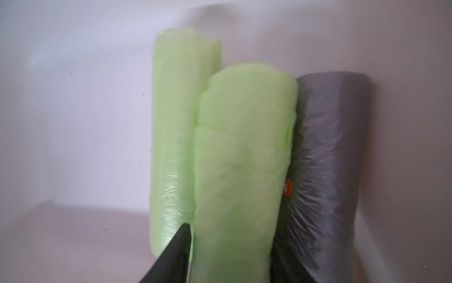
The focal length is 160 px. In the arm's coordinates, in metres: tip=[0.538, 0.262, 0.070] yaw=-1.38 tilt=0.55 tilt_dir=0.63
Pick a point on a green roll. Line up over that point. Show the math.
Green roll: pixel (186, 52)
Spot straight below the gripper: (224, 232)
Gap right in the picture ≈ -0.020 m
Gap up in the picture ≈ 0.097 m
Picture right, in the arm's axes = (cos(yaw), sin(yaw)) = (cos(-1.38), sin(-1.38)) = (0.190, -0.982)
Picture up, in the arm's axes = (-sin(yaw), cos(yaw)) = (0.982, 0.190)
Move = gap right · picture right + gap up · picture up = -0.020 · (0.190, -0.982) + 0.097 · (0.982, 0.190) = (0.091, 0.038) m
Target = tip + move = (0.538, 0.262) + (0.091, 0.038) = (0.629, 0.300) m
Distance to move = √(0.091² + 0.038²) = 0.099 m
Already lined up (within 0.02 m)? 0.099 ≥ 0.02, so no
